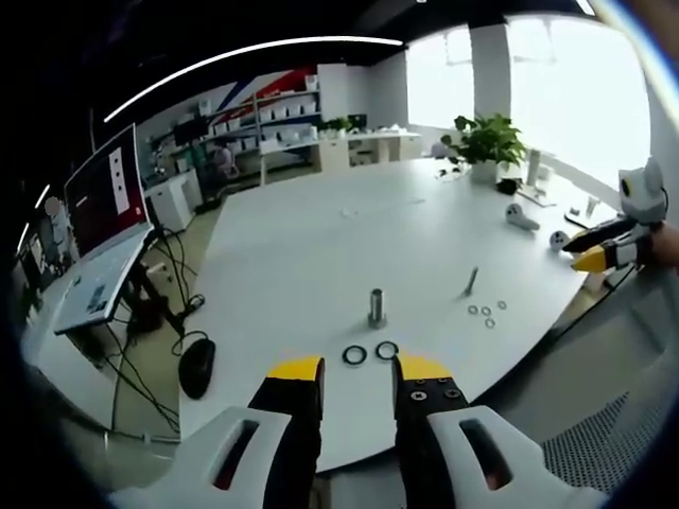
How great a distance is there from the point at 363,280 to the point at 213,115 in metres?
5.93

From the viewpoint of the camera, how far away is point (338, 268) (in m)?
0.47

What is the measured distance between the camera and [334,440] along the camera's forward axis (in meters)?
0.20

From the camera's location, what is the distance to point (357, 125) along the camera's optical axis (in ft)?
11.74

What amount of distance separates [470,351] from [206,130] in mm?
4646

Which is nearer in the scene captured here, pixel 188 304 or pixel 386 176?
pixel 188 304

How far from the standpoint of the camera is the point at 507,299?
0.35 metres

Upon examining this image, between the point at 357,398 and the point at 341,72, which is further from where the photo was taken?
the point at 341,72

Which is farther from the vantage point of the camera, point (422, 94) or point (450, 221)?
point (422, 94)

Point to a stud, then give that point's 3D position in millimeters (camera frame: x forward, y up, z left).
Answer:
(376,306), at (320, -69, -30)

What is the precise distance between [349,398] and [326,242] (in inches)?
15.29

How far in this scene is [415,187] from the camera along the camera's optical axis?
0.87 meters

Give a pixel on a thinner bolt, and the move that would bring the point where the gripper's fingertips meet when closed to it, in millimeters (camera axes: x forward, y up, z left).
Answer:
(471, 280), offset (237, 13, -209)

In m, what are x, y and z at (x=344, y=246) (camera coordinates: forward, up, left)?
(0.539, 0.031, 0.027)

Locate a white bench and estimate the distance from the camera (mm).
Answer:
[318,244], 554 mm

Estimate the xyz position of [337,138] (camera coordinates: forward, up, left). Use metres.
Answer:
(3.096, 1.860, 0.271)

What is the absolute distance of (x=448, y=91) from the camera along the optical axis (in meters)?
2.73

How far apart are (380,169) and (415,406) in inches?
47.78

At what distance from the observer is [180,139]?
2.76 meters

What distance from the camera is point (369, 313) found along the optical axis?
13.36 inches
